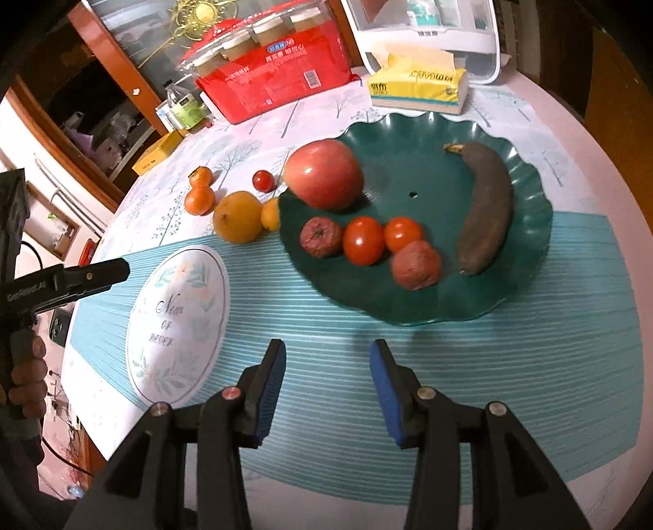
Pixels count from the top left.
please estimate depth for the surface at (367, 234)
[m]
Maybe 0.168 metres.
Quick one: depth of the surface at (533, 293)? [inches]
Roughly 5.4 inches from the viewpoint.
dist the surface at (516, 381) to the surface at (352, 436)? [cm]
11.6 centimetres
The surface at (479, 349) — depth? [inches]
5.4 inches.
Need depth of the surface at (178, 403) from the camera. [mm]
191 millimetres or so.
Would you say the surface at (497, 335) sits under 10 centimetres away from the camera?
no
